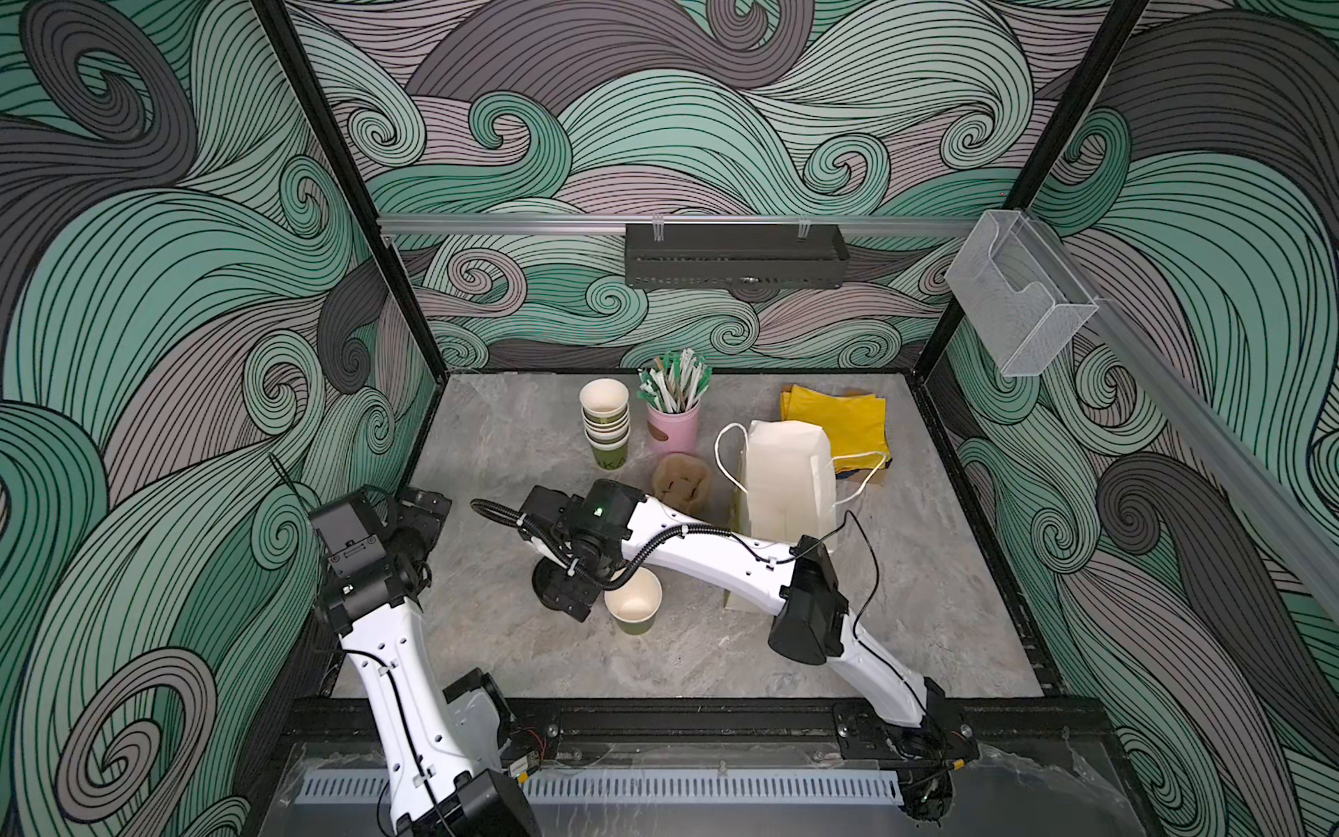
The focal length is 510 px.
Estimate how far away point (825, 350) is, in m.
1.241
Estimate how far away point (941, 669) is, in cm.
80.7
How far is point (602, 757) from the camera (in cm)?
73.4
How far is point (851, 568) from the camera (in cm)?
91.7
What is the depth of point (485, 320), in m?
1.163
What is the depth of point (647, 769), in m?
0.721
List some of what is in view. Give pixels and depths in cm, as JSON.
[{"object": "stack of green paper cups", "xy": [604, 402], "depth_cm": 96.8}, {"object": "yellow napkin stack", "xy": [857, 427], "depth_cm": 106.6}, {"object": "pink cup holder", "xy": [667, 433], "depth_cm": 99.5}]
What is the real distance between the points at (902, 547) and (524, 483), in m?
0.746
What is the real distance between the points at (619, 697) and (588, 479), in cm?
40.8
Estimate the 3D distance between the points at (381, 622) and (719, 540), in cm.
33.5
